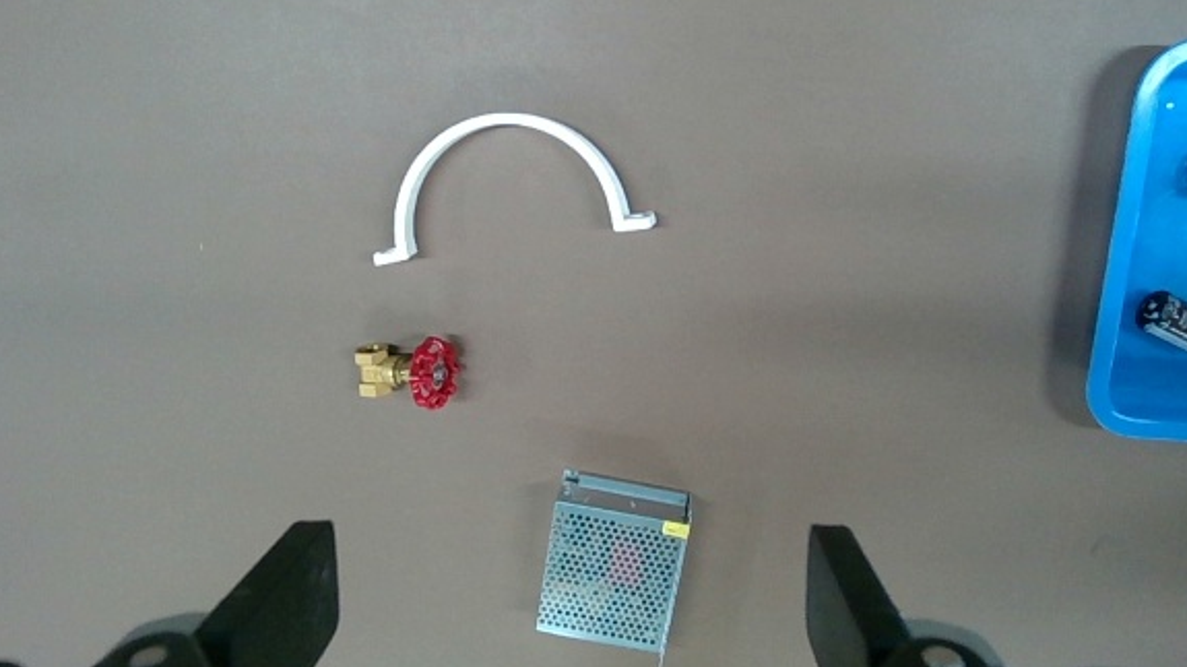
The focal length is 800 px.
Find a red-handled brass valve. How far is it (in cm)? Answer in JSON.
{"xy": [389, 370], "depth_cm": 58.1}
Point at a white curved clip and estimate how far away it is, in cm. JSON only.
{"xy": [622, 221], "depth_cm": 54.5}
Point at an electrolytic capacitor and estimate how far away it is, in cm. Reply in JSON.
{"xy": [1167, 319], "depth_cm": 52.6}
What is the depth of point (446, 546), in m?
0.633
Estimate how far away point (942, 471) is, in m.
0.588
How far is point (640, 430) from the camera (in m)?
0.600
